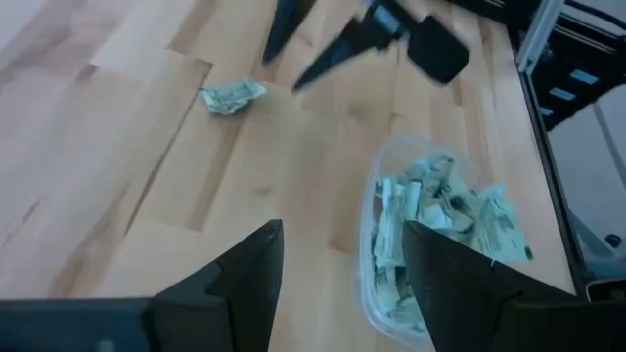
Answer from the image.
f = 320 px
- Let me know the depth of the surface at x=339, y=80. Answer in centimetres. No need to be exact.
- 32cm.
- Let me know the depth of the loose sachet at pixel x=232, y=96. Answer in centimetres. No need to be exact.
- 27cm.
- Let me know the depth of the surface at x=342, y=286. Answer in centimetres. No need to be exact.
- 22cm.
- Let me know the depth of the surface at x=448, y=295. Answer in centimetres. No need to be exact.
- 8cm.
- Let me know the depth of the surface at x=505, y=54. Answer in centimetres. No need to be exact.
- 44cm.
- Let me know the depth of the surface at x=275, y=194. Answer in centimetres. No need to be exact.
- 24cm.
